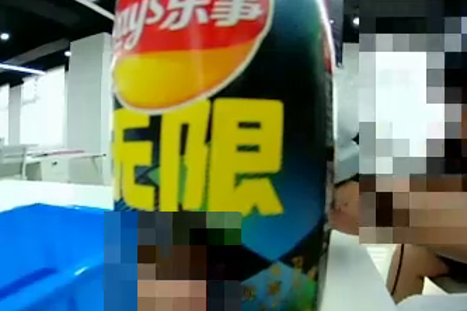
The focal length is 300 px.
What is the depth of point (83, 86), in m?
4.034
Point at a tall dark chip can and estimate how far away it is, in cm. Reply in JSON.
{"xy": [223, 52], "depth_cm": 5.5}
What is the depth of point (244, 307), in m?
0.063
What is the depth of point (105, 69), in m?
3.934
